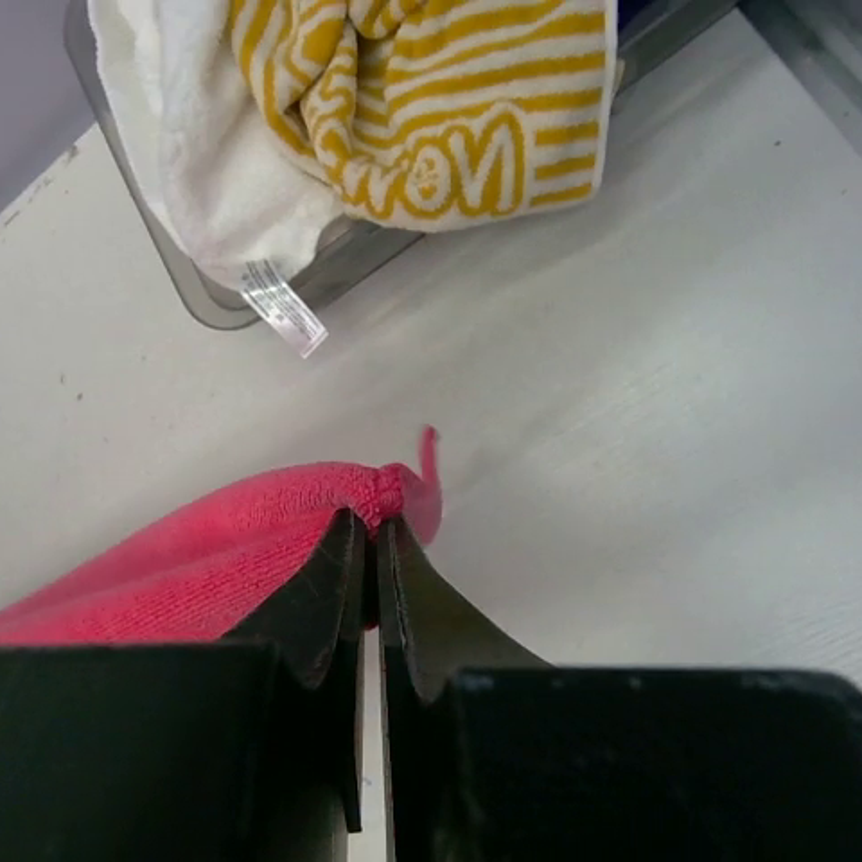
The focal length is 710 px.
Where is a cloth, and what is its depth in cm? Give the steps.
Pixel: (449, 115)
Opposite edges: (264, 115), (607, 115)
Apparent size = 607 − 264 = 343 px
Actual size ≈ 18.4 cm
Depth = focal length × actual size / apparent size = 710 × 18.4 / 343 = 38.1 cm
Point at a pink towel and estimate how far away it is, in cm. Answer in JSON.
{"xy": [207, 537], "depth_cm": 20.5}
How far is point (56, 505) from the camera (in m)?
0.584
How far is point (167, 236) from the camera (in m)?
0.447
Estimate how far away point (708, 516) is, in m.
0.391
